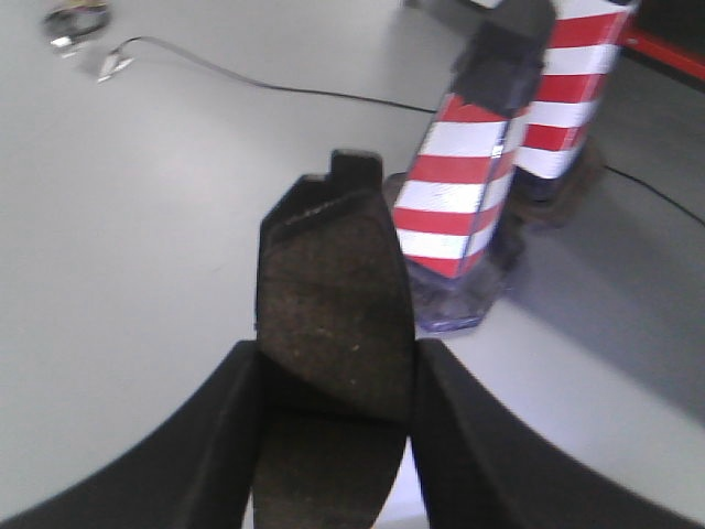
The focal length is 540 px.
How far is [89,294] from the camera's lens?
1207 mm

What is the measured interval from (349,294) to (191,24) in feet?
6.18

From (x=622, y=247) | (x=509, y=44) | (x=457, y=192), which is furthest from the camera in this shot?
(x=622, y=247)

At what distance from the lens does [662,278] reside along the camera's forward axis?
4.332ft

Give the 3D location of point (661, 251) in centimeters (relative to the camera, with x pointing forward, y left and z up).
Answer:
(136.2, -80.4, -2.7)

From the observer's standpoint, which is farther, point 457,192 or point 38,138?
point 38,138

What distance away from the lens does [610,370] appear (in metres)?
1.18

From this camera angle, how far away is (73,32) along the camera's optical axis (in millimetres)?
1701

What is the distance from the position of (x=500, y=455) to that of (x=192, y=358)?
3.670ft

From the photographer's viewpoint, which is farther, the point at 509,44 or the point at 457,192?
the point at 457,192

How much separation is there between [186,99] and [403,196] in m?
0.82

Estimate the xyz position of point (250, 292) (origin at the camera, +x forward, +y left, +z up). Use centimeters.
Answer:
(123.4, 19.9, -11.8)

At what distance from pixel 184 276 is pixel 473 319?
25.70 inches

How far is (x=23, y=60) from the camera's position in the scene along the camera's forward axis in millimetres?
1648

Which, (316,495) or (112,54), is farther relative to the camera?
(112,54)

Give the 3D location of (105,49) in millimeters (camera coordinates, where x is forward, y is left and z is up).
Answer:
(1697, 722, 595)

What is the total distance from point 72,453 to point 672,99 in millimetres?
1846

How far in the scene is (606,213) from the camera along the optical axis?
4.679 feet

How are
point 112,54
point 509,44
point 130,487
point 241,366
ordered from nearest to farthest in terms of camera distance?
point 130,487, point 241,366, point 509,44, point 112,54

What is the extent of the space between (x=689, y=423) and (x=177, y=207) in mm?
1234

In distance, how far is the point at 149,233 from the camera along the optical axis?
130.8 cm

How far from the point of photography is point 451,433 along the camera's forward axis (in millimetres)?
97

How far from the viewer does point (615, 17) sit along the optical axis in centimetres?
103.6
